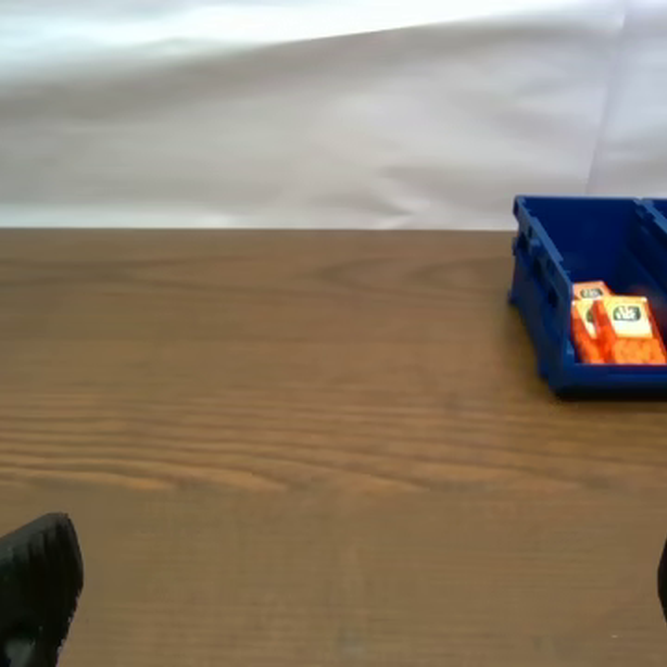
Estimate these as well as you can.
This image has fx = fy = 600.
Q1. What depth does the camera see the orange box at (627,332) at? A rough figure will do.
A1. 38 cm.

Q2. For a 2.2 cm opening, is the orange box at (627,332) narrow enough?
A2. Nope.

